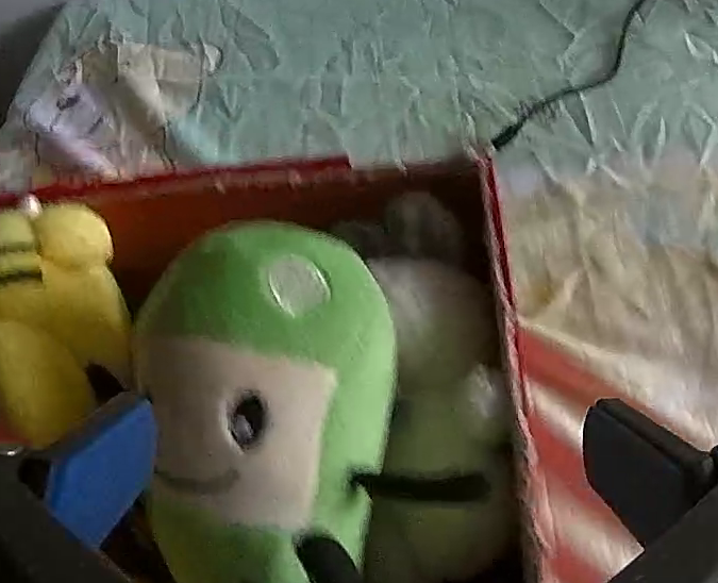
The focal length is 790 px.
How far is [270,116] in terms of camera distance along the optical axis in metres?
0.507

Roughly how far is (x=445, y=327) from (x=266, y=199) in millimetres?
90

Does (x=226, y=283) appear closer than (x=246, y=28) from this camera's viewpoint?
Yes

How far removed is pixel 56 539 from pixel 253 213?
23.8 centimetres

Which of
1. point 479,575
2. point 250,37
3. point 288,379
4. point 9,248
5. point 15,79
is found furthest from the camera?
point 15,79

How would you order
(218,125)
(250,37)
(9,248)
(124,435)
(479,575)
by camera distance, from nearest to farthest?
(124,435) → (479,575) → (9,248) → (218,125) → (250,37)

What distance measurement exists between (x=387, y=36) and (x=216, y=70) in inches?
4.89

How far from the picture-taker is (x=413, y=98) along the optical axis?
49.8 cm

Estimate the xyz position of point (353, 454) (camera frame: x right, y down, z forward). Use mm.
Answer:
(-1, 43, 204)

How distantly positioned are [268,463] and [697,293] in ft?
0.890

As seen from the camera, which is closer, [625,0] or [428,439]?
[428,439]

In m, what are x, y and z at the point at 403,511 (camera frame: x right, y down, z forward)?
(0.012, 0.062, 0.219)

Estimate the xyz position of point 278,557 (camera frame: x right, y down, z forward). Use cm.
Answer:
(-2.1, 6.8, 19.4)

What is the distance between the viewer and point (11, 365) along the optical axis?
0.747 feet

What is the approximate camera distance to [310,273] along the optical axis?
8.24 inches

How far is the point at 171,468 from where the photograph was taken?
0.199m

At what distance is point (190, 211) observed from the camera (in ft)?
0.996

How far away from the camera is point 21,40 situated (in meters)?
0.687

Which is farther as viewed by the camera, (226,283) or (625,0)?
(625,0)

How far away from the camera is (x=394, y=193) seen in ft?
0.965

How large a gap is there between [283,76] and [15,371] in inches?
13.86

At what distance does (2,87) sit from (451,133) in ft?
1.642

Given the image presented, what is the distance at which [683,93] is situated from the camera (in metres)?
0.466
